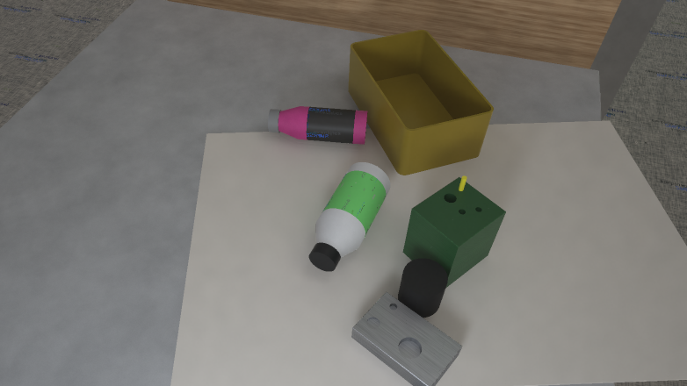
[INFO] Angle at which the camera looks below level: 48°
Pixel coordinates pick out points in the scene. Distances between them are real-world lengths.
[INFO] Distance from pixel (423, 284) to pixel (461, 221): 3 inches
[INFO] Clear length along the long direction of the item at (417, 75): 7 inches
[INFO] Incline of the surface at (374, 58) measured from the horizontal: 90°
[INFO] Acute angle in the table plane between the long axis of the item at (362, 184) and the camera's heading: 22°
